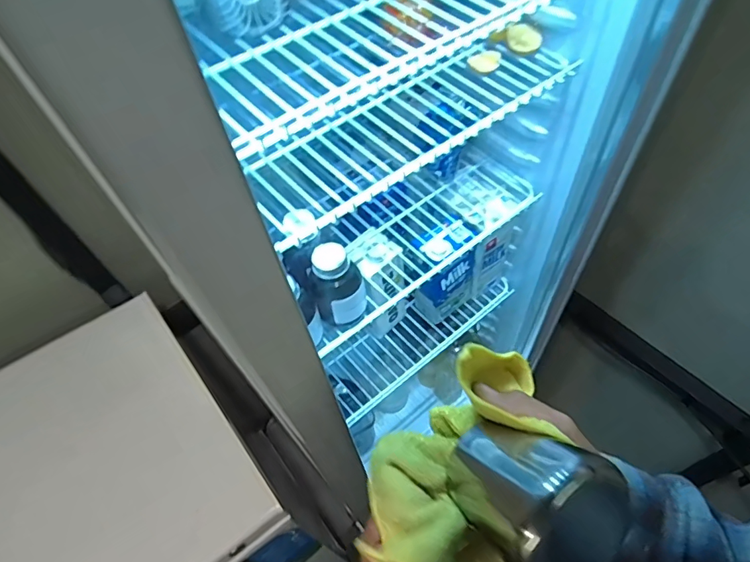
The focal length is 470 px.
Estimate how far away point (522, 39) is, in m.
0.543
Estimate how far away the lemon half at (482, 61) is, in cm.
53.7
